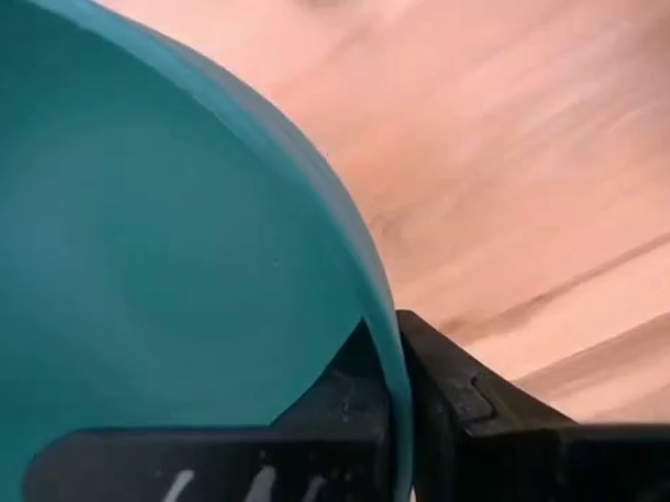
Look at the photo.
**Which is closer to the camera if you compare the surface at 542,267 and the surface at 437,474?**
The surface at 437,474

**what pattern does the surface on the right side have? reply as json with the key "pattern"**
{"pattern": "wood grain"}

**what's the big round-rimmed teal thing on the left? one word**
bowl

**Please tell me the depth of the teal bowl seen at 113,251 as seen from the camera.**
136 millimetres

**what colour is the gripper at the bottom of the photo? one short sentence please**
the gripper is black.

